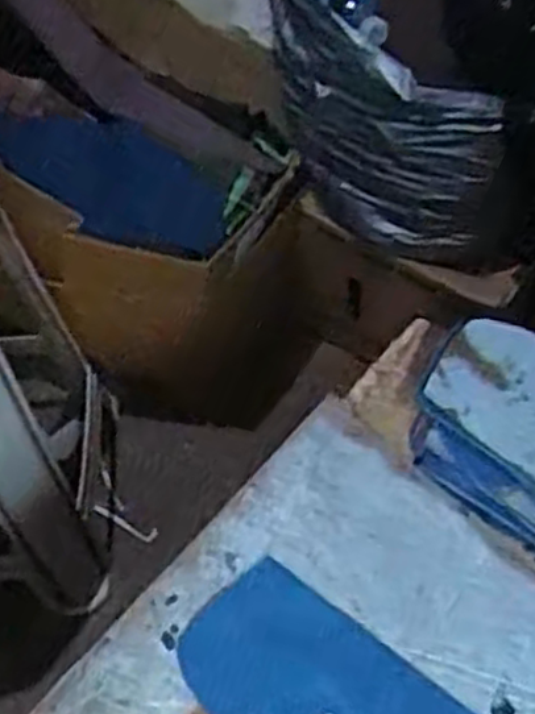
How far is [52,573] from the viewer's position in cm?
118.8

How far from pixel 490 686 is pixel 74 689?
0.531ft

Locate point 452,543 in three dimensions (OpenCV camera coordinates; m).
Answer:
(0.078, 0.079, 0.402)

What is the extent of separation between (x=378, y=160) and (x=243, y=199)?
0.932ft

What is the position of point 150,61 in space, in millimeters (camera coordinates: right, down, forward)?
(-203, -515, 1603)

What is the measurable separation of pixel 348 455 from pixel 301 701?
0.107 metres

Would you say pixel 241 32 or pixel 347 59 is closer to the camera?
pixel 347 59

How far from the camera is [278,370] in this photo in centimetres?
157.9

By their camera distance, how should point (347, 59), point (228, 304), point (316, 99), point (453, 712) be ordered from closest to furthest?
point (453, 712) → point (347, 59) → point (316, 99) → point (228, 304)

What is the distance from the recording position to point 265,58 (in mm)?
1390

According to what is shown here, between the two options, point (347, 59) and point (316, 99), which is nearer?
point (347, 59)

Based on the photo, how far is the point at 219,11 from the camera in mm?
1423

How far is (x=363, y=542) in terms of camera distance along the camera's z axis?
40.2 cm

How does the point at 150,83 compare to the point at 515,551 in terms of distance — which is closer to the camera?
the point at 515,551

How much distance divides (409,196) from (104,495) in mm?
613

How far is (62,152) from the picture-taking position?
1.542m

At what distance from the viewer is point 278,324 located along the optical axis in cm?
153.7

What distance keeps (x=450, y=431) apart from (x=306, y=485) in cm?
6.7

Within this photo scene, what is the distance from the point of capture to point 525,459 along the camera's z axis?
39.8cm

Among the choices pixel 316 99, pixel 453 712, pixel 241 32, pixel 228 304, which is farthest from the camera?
pixel 228 304

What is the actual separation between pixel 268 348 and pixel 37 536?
21.79 inches

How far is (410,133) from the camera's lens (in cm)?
115.8

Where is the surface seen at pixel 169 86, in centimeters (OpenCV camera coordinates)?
(-17.3, -47.7, 162.5)
